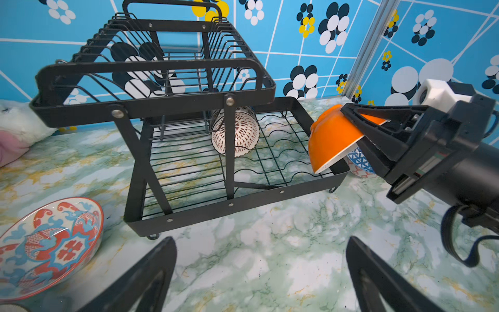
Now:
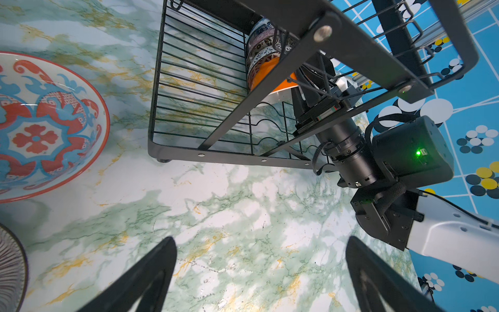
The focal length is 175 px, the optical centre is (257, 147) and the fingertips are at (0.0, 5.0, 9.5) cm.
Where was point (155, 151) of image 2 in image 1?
[138, 230]
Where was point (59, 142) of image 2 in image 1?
[82, 248]
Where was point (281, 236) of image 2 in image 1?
[286, 280]
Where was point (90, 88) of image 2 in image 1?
[94, 203]
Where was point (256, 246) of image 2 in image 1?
[255, 299]
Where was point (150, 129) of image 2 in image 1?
[136, 215]
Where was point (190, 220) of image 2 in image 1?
[180, 285]
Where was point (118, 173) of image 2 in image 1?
[120, 259]
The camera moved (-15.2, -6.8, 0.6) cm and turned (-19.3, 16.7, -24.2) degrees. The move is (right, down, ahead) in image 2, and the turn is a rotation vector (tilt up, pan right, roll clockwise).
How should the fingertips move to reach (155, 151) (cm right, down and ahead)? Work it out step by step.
Match in image 1: (138, 230)
Lens distortion: small
Corrected for the turn = (138, 230) rotated by (19.3, -16.7, 24.2) degrees = (34, 102)
Disparity in x = 34 - 155 = -121 px
Pixels from centre = 34 - 257 = -223 px
Depth = (focal length * move right - pixels from centre * move ahead) / disparity = (175 * (-15.2) - (-223) * 0.6) / (-121) = (-2660 - (-133.8)) / (-121) = -2526.2 / (-121) = 20.9 cm
Right of the camera = (x - centre x) * depth / focal length = (155 - 257) * 20.9 / 175 = -12.2 cm
Down from the camera = (y - centre y) * depth / focal length = (151 - 147) * 20.9 / 175 = 0.5 cm
Offset = (right, down, depth) - fingertips = (-12.2, 0.5, 20.9) - (0.0, 5.0, 9.5) = (-12.2, -4.5, 11.4) cm
Between the fingers? no
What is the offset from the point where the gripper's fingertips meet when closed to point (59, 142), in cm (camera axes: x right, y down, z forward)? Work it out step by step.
Match in image 1: (82, 248)
Lens distortion: small
Corrected for the turn = (82, 248) rotated by (19.3, -16.7, 24.2) degrees = (-72, 91)
Disparity in x = -72 - 59 = -131 px
Pixels from centre = -72 - 257 = -329 px
Depth = (focal length * move right - pixels from centre * move ahead) / disparity = (175 * (-15.2) - (-329) * 0.6) / (-131) = (-2660 - (-197.4)) / (-131) = -2462.6 / (-131) = 18.8 cm
Right of the camera ~ -21.4 cm
Down from the camera ~ -0.4 cm
Offset = (right, down, depth) - fingertips = (-21.4, -0.4, 18.8) - (0.0, 5.0, 9.5) = (-21.4, -5.4, 9.3) cm
Between the fingers? no
